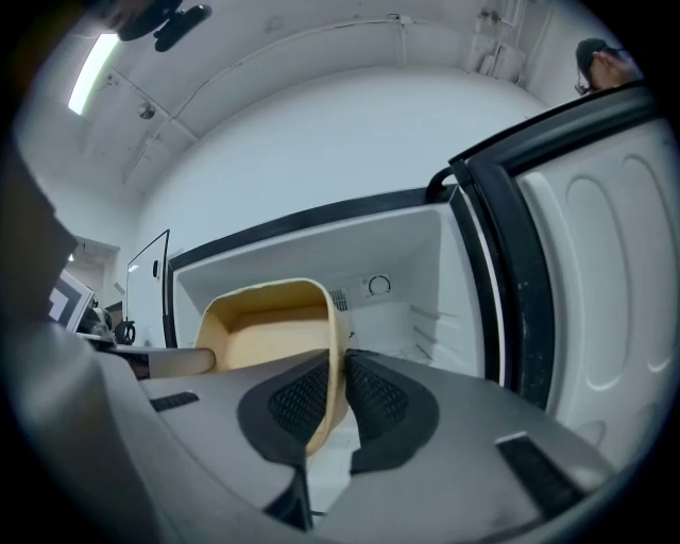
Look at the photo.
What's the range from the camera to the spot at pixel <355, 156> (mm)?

about 719 mm

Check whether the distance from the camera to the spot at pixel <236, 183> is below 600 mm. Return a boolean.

false

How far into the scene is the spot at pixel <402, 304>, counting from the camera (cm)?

about 32.6 cm

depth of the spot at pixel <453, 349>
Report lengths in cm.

about 15.7 cm

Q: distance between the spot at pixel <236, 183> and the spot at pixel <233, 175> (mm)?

about 103 mm

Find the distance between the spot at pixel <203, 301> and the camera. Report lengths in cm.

about 22.2 cm

